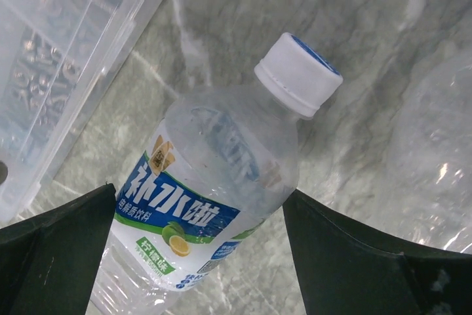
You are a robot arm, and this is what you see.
how far forward along the approach axis is the small round cap at pixel column 299, row 77 relative to the finger tips
[cm] Just the number.
0.7
How far left or right of the fingertips is the small round cap at pixel column 299, row 77 in cm? Just the number. Positive means right.
+3.9
How far are the tips of the gripper jaws from the bottle at pixel column 214, row 176 in cm? Just the number.
3.3
